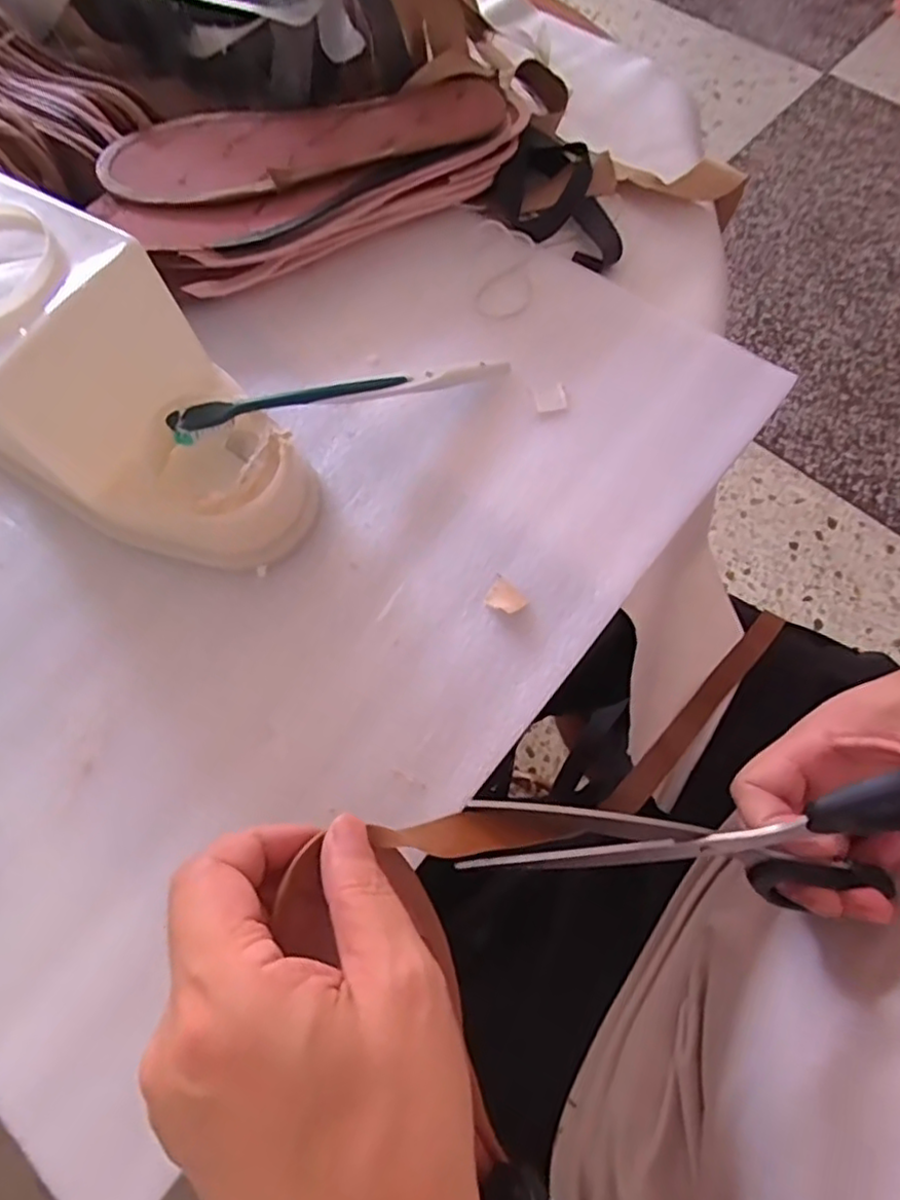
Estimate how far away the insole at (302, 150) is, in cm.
40.1
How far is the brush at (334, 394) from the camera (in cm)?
34.6
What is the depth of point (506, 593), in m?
0.318
